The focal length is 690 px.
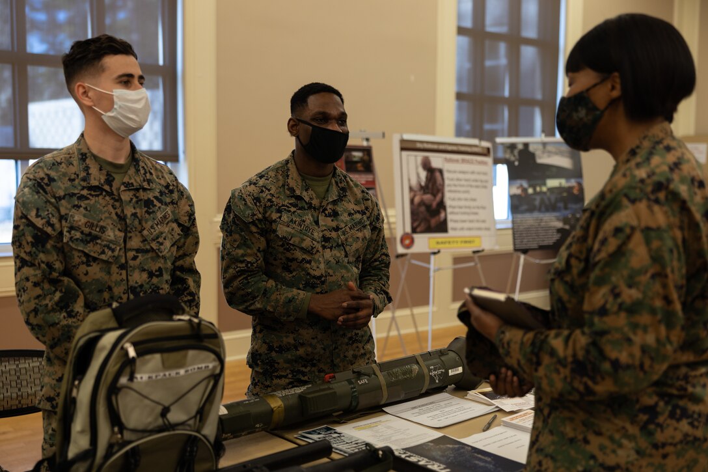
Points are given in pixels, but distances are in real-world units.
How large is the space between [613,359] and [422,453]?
25.2 inches

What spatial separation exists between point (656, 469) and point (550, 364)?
0.23 m

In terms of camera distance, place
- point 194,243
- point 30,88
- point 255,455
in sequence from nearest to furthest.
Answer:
point 255,455 → point 194,243 → point 30,88

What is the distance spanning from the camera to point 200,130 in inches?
185

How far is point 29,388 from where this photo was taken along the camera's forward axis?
182cm

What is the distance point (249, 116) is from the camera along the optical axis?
495 centimetres

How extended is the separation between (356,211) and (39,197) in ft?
3.13

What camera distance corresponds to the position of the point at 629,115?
1.07m

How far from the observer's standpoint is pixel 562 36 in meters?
7.00

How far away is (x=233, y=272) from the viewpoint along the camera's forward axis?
2.04 metres

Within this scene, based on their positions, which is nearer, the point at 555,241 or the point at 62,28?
the point at 62,28

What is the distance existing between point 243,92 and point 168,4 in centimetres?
75

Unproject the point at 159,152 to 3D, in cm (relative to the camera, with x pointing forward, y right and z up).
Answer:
(466, -131, 57)

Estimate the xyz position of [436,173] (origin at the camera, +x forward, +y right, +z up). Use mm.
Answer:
(4637, 557, 419)

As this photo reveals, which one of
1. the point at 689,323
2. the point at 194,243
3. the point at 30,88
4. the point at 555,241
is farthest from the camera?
the point at 555,241

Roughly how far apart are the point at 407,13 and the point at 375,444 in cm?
481

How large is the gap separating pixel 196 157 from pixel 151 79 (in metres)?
0.59

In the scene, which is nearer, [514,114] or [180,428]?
[180,428]

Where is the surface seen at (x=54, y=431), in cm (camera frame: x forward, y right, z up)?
(164, -71, -46)

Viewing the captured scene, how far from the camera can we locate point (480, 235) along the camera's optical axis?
16.2 feet

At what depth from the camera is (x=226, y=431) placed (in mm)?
1497

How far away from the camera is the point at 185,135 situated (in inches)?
184

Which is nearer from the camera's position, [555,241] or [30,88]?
[30,88]
